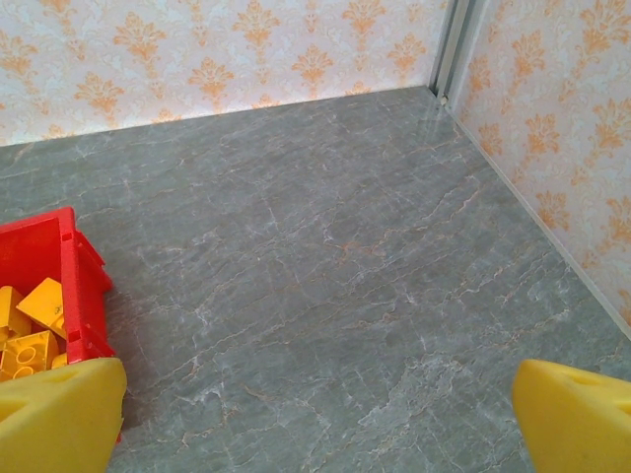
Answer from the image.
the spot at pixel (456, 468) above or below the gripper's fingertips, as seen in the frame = Below
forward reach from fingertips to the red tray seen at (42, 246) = 0.211 m
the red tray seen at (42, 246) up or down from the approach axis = Down
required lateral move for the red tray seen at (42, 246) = Left
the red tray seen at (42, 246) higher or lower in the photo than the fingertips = Higher
